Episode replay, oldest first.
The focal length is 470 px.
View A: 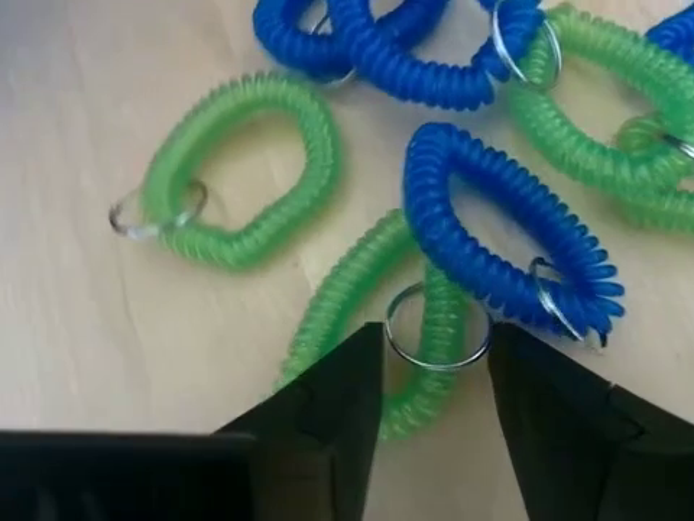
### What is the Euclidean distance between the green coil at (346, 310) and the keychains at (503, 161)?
4 centimetres

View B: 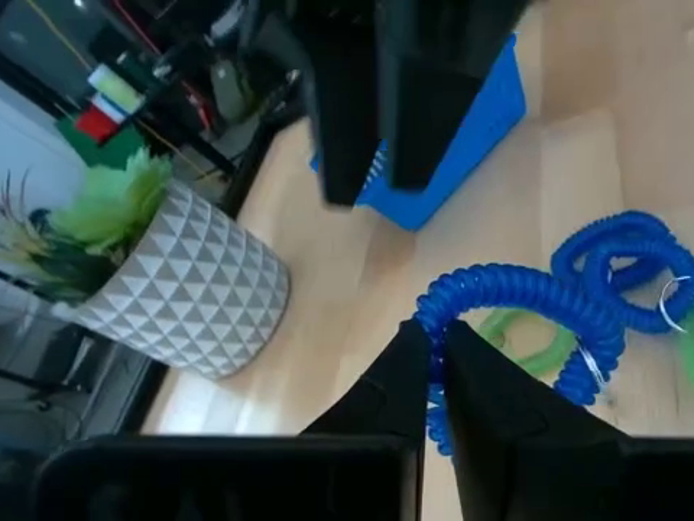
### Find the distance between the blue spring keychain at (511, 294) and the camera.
11 centimetres

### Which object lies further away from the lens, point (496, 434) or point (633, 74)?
Point (633, 74)

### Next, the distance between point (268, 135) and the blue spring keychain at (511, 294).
61 centimetres

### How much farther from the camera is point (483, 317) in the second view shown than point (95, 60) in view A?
14 centimetres

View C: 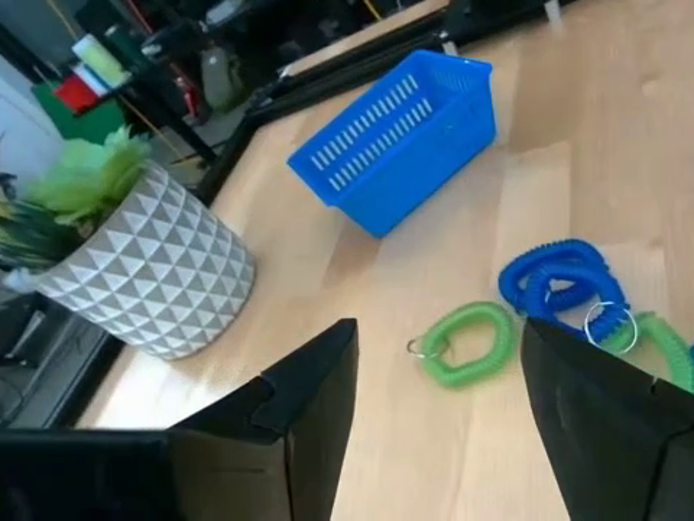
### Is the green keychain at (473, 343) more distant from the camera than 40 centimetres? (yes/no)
No

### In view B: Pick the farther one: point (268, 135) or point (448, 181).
Point (268, 135)

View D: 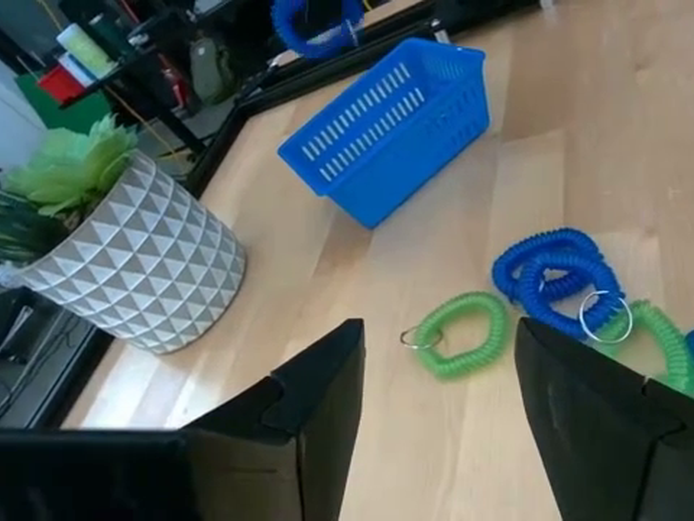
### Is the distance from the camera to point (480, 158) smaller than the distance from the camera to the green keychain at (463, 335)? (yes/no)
No

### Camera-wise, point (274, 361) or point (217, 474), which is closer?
Point (217, 474)

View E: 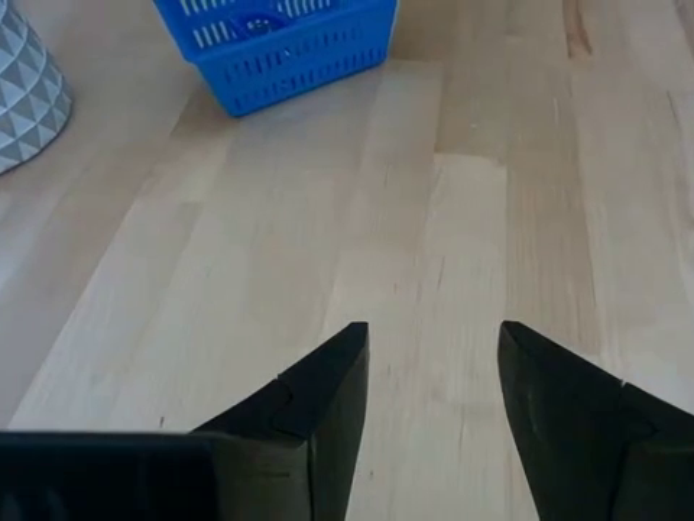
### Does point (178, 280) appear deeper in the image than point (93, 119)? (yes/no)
No

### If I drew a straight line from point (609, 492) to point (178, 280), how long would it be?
25 centimetres

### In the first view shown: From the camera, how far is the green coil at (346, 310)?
9 centimetres

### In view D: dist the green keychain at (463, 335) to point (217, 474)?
23 centimetres

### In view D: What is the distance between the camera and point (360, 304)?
32 centimetres

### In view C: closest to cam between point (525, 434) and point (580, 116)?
Point (525, 434)

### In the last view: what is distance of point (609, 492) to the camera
6 centimetres

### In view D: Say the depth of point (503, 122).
36 centimetres

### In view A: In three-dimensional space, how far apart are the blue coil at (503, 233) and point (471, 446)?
4 centimetres

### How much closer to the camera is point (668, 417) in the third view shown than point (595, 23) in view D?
31 centimetres

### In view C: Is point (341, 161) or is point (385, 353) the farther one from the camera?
Point (341, 161)

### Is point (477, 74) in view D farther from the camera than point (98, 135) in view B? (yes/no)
No

